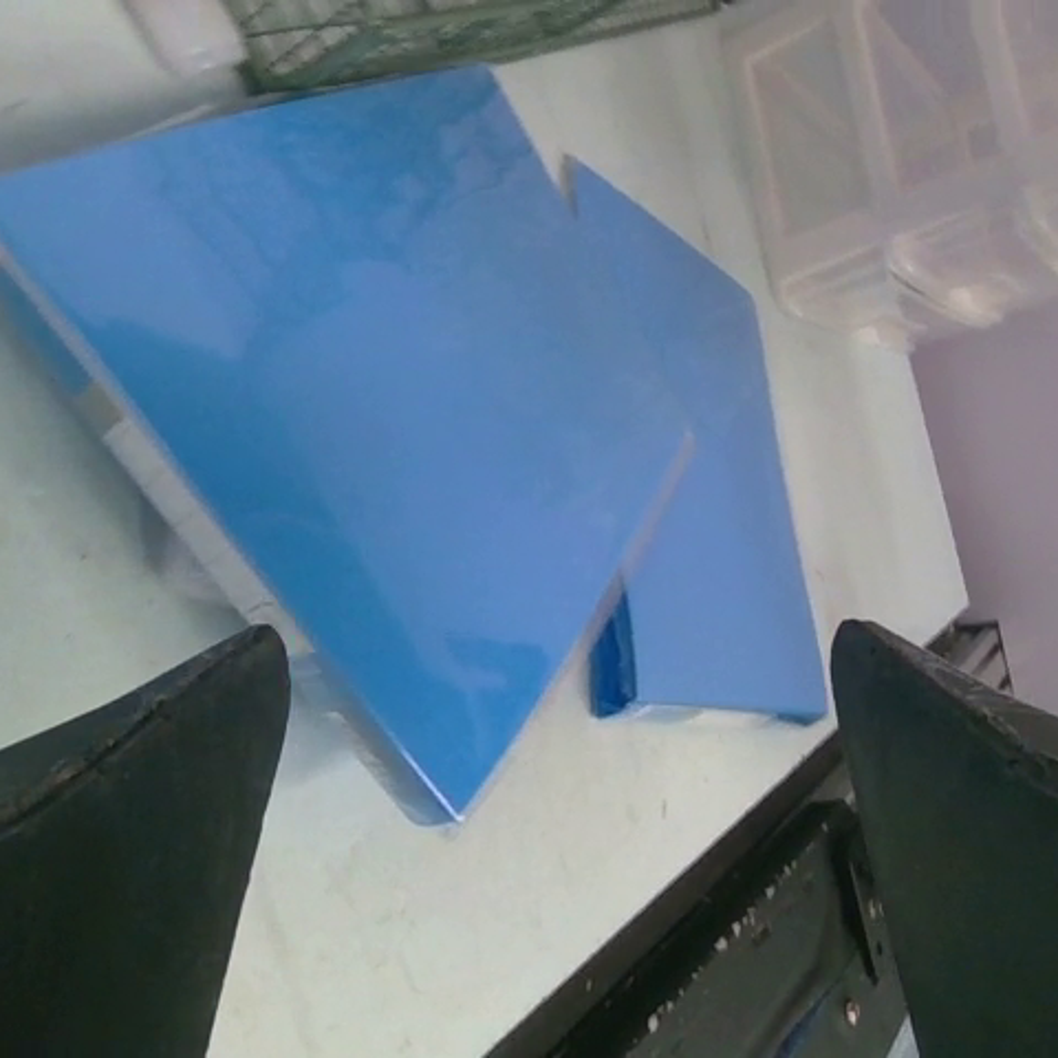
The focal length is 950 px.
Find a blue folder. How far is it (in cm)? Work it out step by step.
Location: (355, 364)
Edge pixels: (192, 125), (593, 634)
Size in pixels = √((593 - 192)² + (634 - 125)²) = 648 px
Physical size ≈ 16.5 cm
Distance = focal length × physical size / size in pixels = 950 × 16.5 / 648 = 24.2 cm
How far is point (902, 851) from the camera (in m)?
0.12
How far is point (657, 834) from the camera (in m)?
0.35
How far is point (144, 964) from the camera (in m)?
0.10
